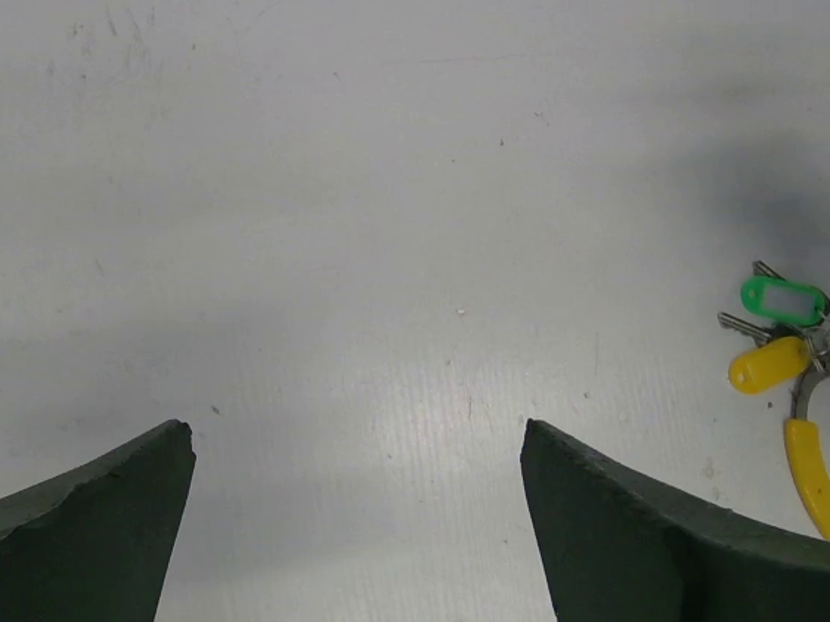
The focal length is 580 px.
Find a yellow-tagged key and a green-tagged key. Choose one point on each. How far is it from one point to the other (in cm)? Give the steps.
Yellow-tagged key: pixel (776, 362), depth ≈ 32.2 cm
Green-tagged key: pixel (786, 302), depth ≈ 32.6 cm
Offset in the image plane ≈ 3.6 cm
Depth offset = 32.6 - 32.2 = 0.4 cm
Straight-line distance = √(offset in the image plane² + depth offset²) = √(3.6² + 0.4²) = 3.6 cm
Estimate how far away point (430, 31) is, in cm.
31.5
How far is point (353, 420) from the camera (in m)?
0.294
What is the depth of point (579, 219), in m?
0.317
